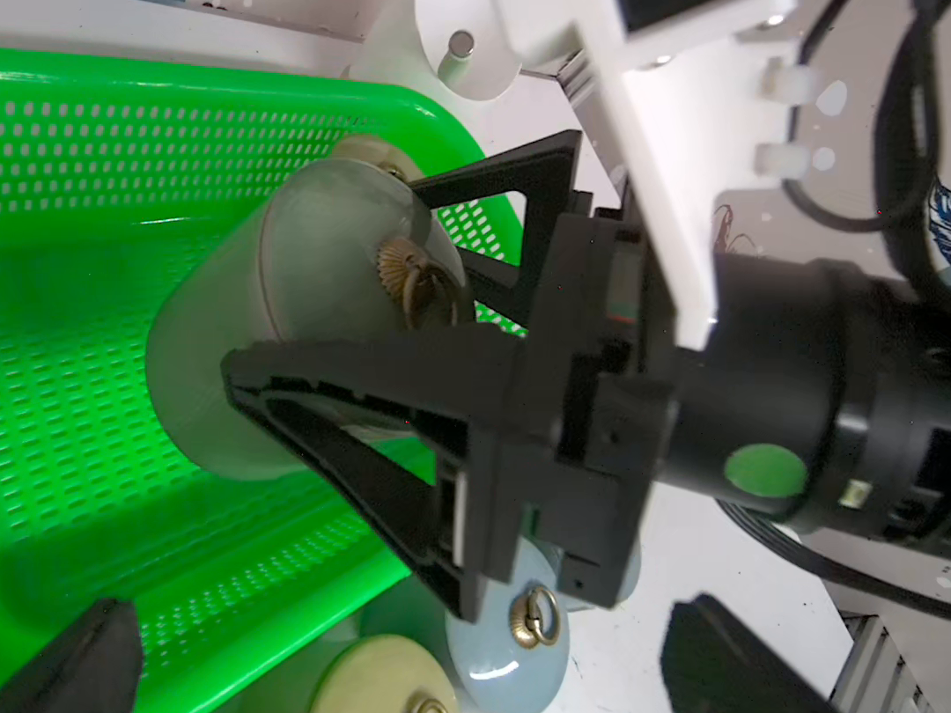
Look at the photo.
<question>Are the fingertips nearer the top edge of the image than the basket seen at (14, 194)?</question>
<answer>No.</answer>
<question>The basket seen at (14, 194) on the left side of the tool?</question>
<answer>yes</answer>
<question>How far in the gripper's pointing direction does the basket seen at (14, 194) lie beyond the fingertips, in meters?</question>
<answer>Something like 0.225 meters.</answer>
